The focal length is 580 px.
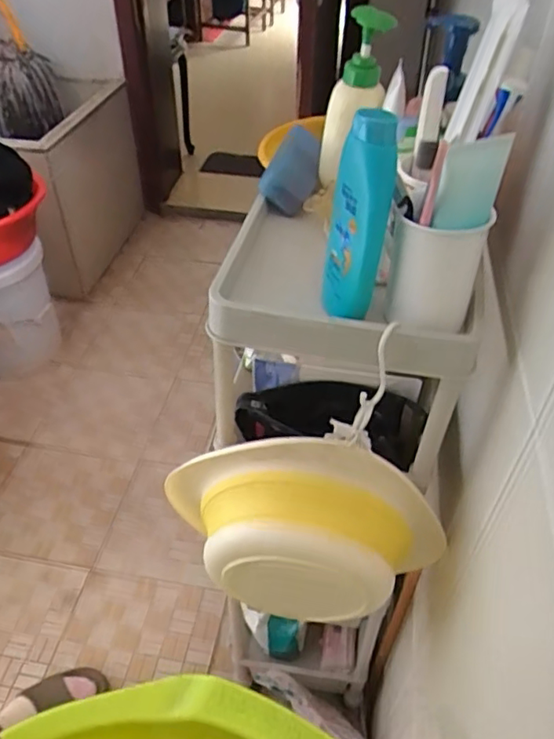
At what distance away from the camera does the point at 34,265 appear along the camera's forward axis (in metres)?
1.61

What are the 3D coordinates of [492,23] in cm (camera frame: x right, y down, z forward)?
(15.9, -25.5, 43.1)

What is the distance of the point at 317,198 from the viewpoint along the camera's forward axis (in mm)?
607

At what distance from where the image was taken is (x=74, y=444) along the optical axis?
152.3 centimetres

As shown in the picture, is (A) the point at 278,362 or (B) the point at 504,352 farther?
(A) the point at 278,362

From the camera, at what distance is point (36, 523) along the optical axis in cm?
136.3

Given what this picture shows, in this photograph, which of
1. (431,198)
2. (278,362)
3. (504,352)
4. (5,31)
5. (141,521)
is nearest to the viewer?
(431,198)

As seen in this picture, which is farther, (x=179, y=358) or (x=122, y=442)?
(x=179, y=358)

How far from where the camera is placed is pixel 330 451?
0.53 meters

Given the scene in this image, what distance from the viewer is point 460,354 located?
461 millimetres

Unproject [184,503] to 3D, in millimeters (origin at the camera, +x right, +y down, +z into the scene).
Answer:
(-99, 143, 624)

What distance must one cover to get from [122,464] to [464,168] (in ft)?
4.19

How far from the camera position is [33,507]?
1388mm

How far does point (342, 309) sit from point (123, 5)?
1914 mm

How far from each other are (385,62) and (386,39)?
4.2cm

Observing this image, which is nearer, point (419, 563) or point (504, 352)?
point (504, 352)

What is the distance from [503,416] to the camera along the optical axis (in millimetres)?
535

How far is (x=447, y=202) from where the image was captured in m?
0.42

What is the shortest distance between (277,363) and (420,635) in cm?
35.8

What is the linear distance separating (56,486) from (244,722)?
112.8 centimetres

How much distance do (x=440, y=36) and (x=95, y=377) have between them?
59.35 inches

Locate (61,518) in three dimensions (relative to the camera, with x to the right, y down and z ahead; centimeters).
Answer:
(-50.4, 35.0, 136.9)

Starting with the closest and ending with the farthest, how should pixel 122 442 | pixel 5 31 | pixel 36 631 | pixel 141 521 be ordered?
pixel 36 631 < pixel 141 521 < pixel 122 442 < pixel 5 31
